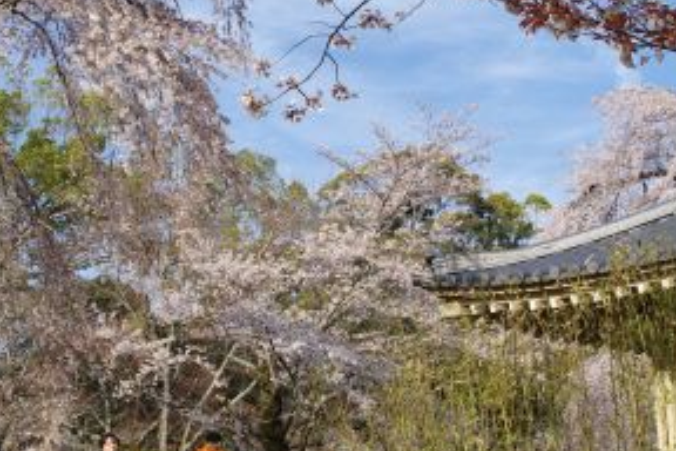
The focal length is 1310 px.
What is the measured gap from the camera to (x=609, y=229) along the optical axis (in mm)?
16627

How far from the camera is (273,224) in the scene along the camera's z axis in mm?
24383

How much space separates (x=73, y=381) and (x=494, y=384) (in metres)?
15.2

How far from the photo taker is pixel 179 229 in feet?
73.0

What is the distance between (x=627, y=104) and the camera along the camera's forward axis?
104 feet

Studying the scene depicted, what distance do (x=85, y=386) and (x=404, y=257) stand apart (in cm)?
734

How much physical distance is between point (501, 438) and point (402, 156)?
1609 cm

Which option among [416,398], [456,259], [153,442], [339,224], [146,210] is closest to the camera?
[416,398]

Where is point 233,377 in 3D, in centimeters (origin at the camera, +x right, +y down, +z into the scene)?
(-232, 334, 2913)

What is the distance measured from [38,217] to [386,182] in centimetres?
1074

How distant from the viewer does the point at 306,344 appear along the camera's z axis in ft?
76.4

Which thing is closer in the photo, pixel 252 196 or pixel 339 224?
pixel 252 196

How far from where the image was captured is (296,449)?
27.2 meters

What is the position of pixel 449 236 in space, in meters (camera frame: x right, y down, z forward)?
(2.14, 0.19, 25.99)

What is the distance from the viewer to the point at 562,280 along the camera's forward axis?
14.9m

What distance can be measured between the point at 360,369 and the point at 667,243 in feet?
34.4

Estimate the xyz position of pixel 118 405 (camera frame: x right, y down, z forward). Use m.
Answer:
(-5.00, 4.10, 29.78)

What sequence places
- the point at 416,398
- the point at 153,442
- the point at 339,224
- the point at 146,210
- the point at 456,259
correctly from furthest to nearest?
the point at 153,442, the point at 339,224, the point at 146,210, the point at 456,259, the point at 416,398

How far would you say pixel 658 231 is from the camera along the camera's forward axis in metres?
15.8

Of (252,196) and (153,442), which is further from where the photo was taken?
(153,442)

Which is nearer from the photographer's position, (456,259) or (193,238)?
(456,259)

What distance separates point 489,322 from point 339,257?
353 inches

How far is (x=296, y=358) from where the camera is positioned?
2427 cm
